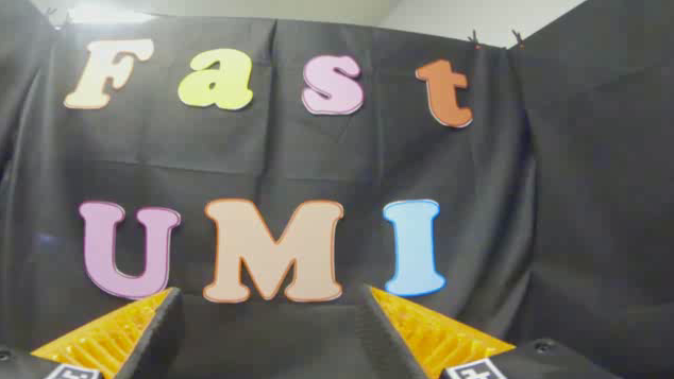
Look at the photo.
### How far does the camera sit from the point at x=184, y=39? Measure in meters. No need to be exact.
Roughly 1.01 meters.

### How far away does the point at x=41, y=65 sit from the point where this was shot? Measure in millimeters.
Roughly 836 millimeters.

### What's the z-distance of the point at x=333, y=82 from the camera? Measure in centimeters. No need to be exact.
Roughly 104 centimeters.

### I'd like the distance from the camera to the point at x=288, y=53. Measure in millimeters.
Roughly 1064 millimeters.

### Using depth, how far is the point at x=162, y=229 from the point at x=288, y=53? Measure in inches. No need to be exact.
Roughly 30 inches.

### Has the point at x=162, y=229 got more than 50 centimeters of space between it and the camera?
Yes.

